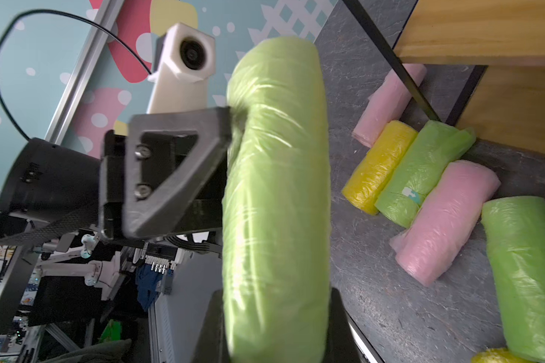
(1) In a per-half count of items, which half's total, left or right, does the pale pink roll at (427, 246) add to?
Solution: Right
(2) Between the claim that the lime green plastic roll at (283, 151) is further left than the pale pink roll at (427, 246) and the claim that the pale pink roll at (427, 246) is further left than the lime green plastic roll at (283, 151), which is correct, the second claim or the first claim?
Solution: The first claim
(3) To widen the gap between the lime green plastic roll at (283, 151) and the yellow roll at (367, 182) by nudging only the yellow roll at (367, 182), which side of the yellow roll at (367, 182) do you touch, right or left, in the camera's view?
Solution: Left
